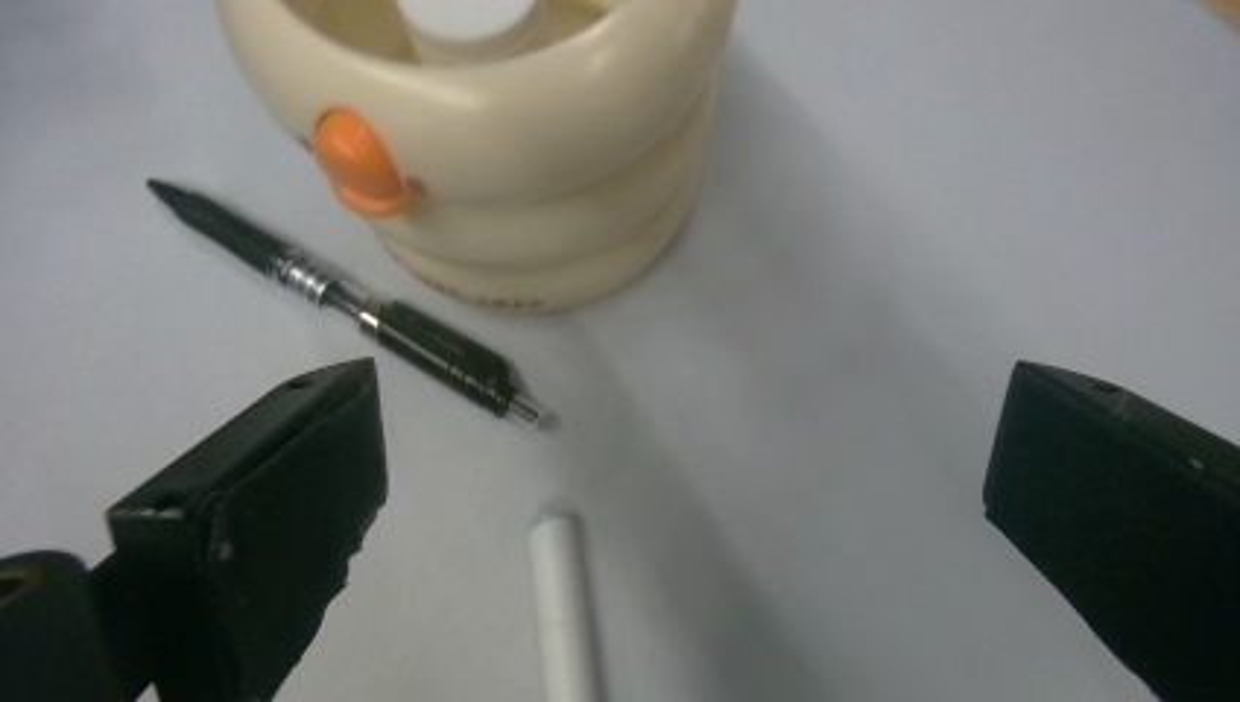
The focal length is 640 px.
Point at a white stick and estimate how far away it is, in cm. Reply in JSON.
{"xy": [565, 621], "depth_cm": 17.2}
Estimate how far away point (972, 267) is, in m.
0.20
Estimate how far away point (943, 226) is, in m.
0.20
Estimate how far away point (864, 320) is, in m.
0.20
